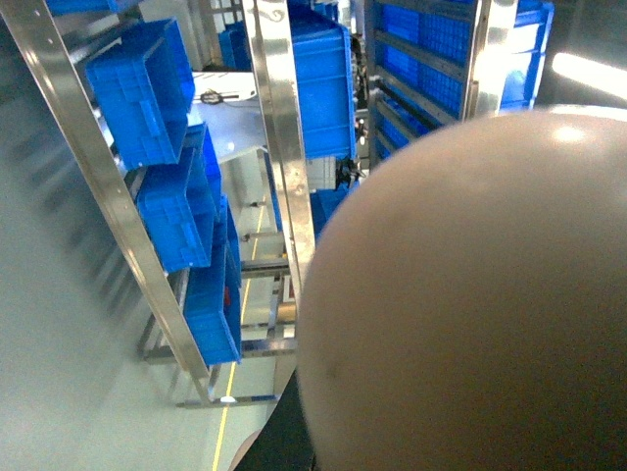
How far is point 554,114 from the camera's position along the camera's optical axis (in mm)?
66

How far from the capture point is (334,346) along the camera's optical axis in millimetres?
67

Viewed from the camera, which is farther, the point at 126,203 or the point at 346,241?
the point at 126,203

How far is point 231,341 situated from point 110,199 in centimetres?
77.7

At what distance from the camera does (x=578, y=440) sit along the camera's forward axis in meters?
0.05

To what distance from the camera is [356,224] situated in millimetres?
70

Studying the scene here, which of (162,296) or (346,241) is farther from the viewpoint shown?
(162,296)

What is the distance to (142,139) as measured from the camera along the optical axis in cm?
119.0

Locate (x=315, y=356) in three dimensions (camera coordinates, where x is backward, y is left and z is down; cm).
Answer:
(-7.0, 0.1, 2.0)

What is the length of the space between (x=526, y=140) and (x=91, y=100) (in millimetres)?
1353

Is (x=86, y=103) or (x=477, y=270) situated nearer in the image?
(x=477, y=270)

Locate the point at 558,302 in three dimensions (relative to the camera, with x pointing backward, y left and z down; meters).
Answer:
(-0.053, -0.032, 0.008)

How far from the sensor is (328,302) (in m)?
0.07

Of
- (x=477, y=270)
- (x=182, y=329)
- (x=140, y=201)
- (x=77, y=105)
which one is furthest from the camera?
(x=182, y=329)

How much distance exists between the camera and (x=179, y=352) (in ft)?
5.42

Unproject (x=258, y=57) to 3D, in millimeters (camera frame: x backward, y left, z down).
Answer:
(-939, 156, -454)

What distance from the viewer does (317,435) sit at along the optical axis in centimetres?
7.0

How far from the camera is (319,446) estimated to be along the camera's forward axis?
0.07 m

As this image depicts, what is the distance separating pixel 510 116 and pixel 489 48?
104.0cm

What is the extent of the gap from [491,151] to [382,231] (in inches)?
0.85

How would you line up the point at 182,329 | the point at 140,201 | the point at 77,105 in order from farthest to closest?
the point at 182,329 > the point at 140,201 > the point at 77,105

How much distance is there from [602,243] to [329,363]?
0.04 m

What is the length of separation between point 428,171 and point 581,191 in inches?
0.88
